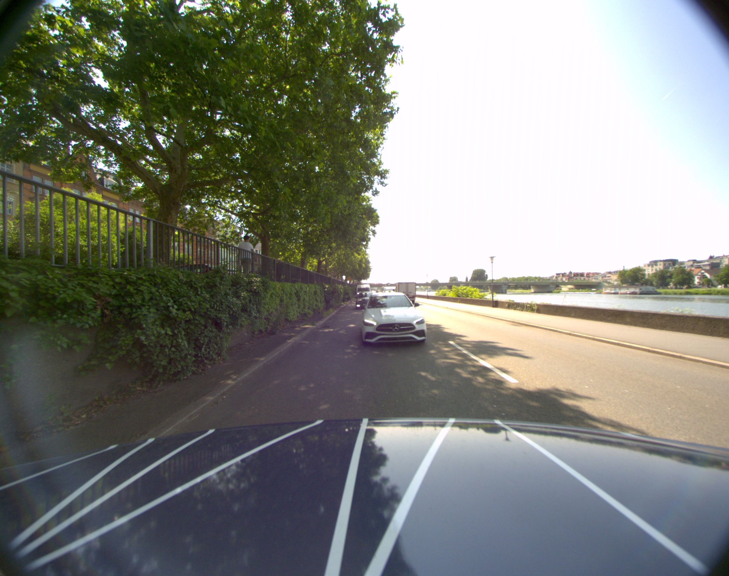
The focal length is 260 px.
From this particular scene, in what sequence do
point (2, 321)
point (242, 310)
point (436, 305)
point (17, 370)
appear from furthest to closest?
point (436, 305) > point (242, 310) > point (17, 370) > point (2, 321)

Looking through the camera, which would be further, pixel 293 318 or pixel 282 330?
pixel 293 318

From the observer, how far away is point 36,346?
7.90ft

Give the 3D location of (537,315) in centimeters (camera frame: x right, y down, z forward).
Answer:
(973, 141, 1452)

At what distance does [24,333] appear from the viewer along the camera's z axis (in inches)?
97.2

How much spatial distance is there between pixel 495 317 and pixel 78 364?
15.5 meters

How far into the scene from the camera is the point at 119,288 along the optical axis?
3342 mm

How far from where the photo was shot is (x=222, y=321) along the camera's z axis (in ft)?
16.8

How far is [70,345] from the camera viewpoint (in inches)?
104

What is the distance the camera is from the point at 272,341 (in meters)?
8.10

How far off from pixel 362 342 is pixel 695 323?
9.92 m

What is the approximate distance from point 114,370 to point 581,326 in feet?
45.8

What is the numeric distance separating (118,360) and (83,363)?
0.35m

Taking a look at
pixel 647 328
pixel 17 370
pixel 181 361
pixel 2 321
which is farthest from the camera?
pixel 647 328

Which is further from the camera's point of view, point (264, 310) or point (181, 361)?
point (264, 310)

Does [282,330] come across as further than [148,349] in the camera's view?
Yes

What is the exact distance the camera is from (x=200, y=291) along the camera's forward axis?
475cm

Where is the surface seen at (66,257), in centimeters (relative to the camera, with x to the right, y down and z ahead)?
(-364, -41, 312)

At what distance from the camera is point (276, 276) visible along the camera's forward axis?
10419 millimetres

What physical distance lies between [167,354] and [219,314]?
113 cm

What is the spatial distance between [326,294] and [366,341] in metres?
12.8

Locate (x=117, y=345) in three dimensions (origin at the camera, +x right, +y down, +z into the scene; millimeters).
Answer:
(-3206, 709, 3305)

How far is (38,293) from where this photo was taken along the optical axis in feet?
8.73
